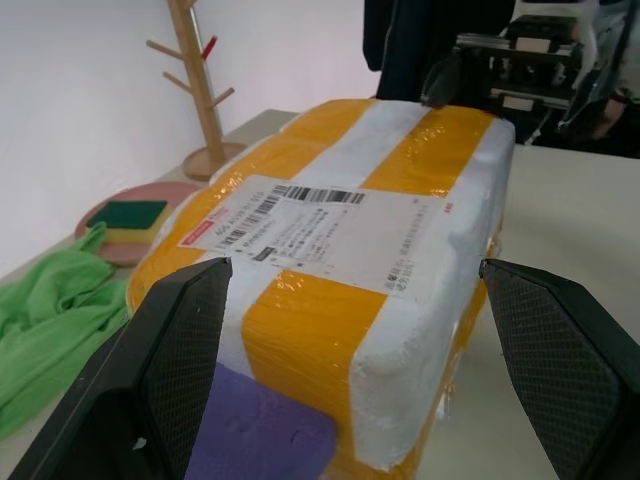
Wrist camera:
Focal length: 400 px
| camera-nearest of the green cloth seen at (50, 319) and the spot at pixel (111, 357) | spot at pixel (111, 357) |
| the spot at pixel (307, 226) distance to camera (centimetres) | 19.8 |
| sensor-to-spot at pixel (583, 344) distance (centimetres) | 6.5 |
| the spot at pixel (489, 146) vs the spot at pixel (329, 459) nearer | spot at pixel (329, 459) |
| line length the green cloth seen at (50, 319) to the spot at pixel (489, 146) (centimetres) | 44.5 |
| the spot at pixel (306, 372) ↔ the spot at pixel (307, 226) distance (centimetres) | 7.5 |
| distance from camera to the spot at pixel (387, 274) (centimetres) | 16.5 |
| range the spot at pixel (583, 344) to the spot at pixel (387, 274) (centimetres) | 10.2 |
